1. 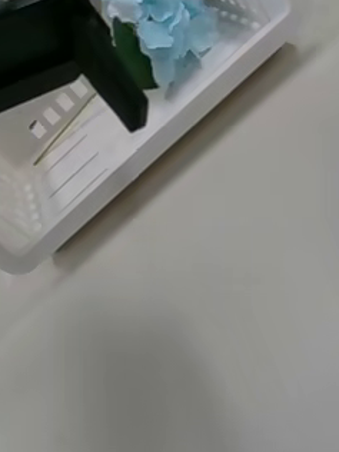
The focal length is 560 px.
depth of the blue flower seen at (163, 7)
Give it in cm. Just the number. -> 56.8
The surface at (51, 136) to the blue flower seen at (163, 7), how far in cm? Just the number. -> 23.4
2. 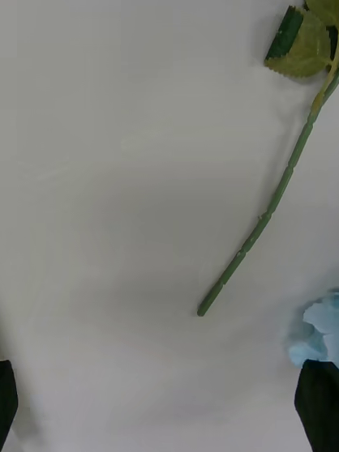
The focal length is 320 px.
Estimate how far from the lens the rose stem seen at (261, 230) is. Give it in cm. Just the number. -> 23.2
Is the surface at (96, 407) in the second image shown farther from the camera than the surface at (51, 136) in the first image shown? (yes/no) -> No
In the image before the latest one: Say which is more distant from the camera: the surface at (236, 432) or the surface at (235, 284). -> surface at (235, 284)
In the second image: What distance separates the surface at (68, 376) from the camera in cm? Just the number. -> 25.6
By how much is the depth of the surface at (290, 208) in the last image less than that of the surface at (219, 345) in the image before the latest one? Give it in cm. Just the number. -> 12.7
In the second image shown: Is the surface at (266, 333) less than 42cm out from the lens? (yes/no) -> Yes
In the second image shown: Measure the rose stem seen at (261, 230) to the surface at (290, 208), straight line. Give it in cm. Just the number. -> 2.6
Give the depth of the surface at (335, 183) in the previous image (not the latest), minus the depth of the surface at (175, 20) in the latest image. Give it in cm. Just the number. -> 22.0
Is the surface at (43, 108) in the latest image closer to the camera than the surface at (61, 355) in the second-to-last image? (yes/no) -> Yes
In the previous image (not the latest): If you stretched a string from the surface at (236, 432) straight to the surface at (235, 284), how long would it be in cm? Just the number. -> 10.2
